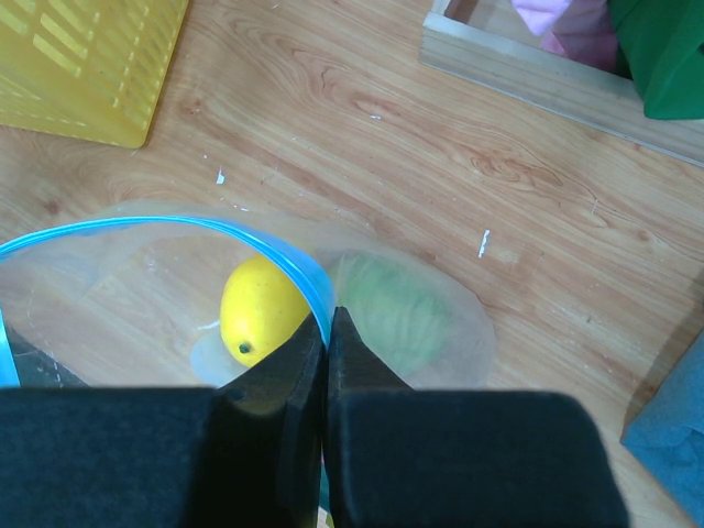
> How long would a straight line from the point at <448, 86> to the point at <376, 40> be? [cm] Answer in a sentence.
From the point at <448, 86> to the point at <376, 40> it is 8.6 centimeters.
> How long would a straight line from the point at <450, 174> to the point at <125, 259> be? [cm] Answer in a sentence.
From the point at <450, 174> to the point at <125, 259> it is 31.3 centimeters.
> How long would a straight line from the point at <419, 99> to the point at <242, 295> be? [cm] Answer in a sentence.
From the point at <419, 99> to the point at <242, 295> it is 25.9 centimeters.
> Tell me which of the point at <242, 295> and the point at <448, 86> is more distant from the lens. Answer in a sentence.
Of the point at <242, 295> and the point at <448, 86>, the camera is farther from the point at <448, 86>.
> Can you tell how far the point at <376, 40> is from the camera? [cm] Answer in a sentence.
The camera sees the point at <376, 40> at a depth of 41.9 centimeters.
